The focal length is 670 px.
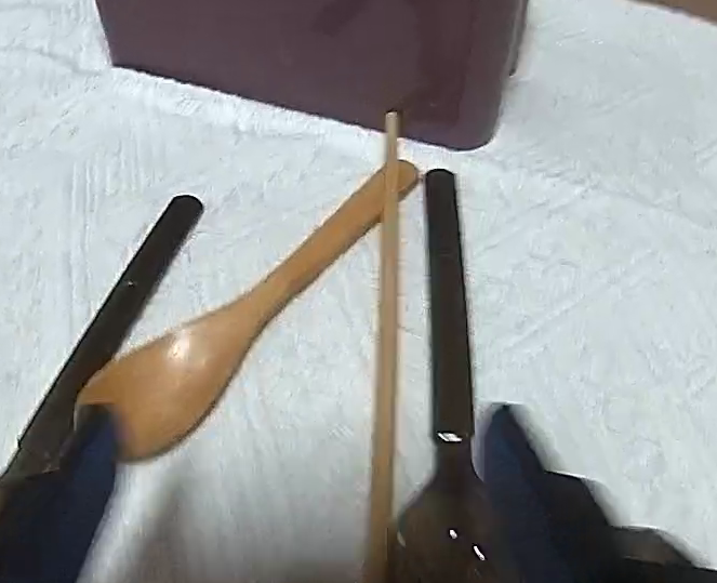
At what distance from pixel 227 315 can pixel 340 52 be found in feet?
0.342

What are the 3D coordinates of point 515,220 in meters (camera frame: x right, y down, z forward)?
(0.054, -0.024, 0.223)

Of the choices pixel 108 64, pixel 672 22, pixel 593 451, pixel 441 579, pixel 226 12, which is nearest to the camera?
pixel 441 579

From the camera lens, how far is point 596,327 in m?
0.196

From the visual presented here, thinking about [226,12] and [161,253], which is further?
[226,12]

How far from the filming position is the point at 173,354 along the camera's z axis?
0.179m

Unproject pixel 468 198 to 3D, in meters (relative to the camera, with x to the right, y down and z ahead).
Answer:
(0.039, -0.032, 0.228)

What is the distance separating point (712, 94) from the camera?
0.273 m

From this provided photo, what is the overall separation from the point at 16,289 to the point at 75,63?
5.28 inches

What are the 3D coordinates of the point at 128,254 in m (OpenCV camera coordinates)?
(-0.076, -0.012, 0.210)

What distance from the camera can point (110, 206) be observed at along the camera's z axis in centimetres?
22.3

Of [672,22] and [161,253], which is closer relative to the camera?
[161,253]

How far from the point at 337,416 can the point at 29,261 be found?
119 millimetres

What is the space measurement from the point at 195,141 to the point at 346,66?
0.065 meters

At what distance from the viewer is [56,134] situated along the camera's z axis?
0.812ft

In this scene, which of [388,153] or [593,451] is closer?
[593,451]

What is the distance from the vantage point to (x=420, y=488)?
165 millimetres

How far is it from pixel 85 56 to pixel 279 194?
137 mm

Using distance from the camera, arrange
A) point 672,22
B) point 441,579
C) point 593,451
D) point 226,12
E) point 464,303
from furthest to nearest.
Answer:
point 672,22 → point 226,12 → point 464,303 → point 593,451 → point 441,579

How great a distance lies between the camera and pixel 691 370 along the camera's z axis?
18.6 centimetres

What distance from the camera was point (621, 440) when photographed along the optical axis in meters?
0.173

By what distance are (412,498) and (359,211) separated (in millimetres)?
98

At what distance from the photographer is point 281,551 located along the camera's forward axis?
0.154 m
